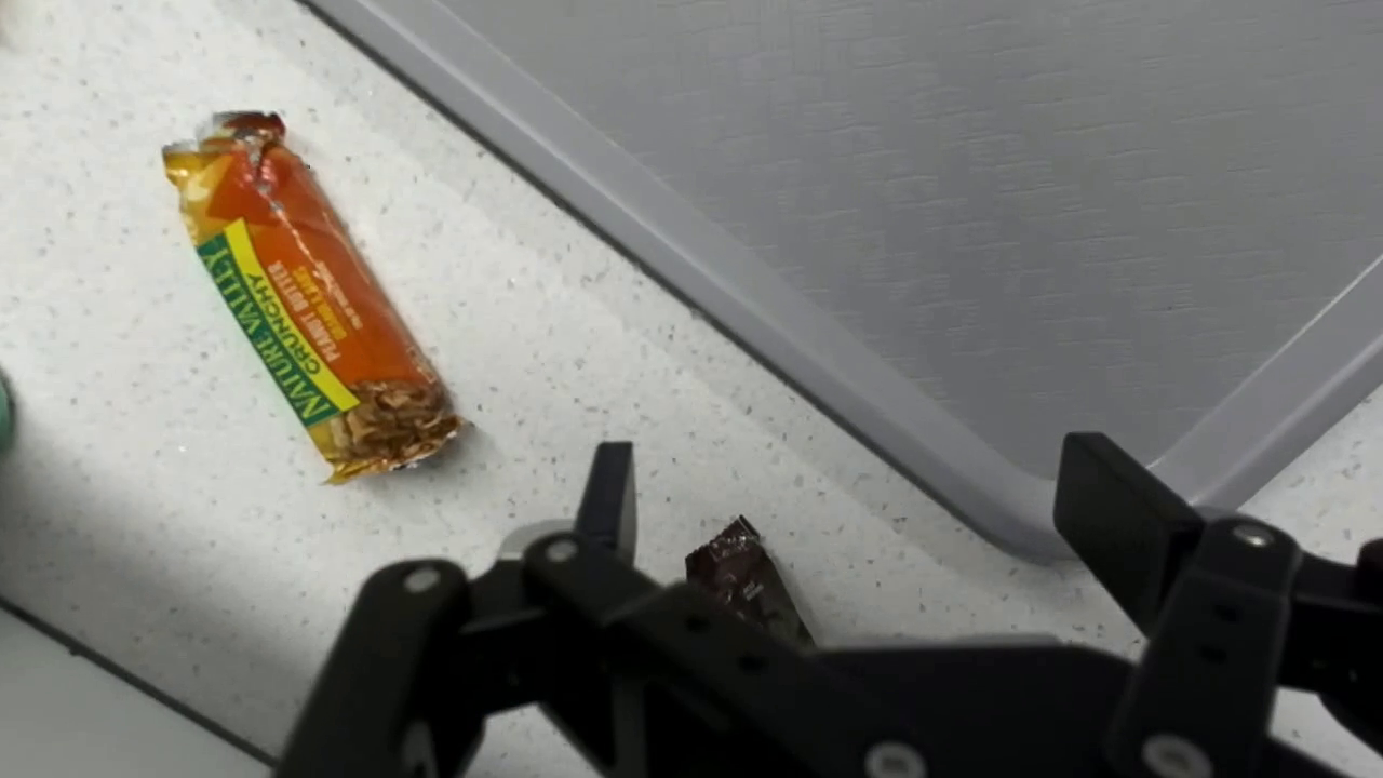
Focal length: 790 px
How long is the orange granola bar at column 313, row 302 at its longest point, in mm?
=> Probably 121 mm.
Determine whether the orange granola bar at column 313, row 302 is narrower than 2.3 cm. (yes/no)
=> no
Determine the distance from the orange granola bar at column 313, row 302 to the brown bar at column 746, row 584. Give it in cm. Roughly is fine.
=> Approximately 16 cm.
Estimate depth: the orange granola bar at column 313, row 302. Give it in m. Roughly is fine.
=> It's 0.25 m away.
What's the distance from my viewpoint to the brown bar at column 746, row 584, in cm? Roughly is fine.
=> Depth: 26 cm.
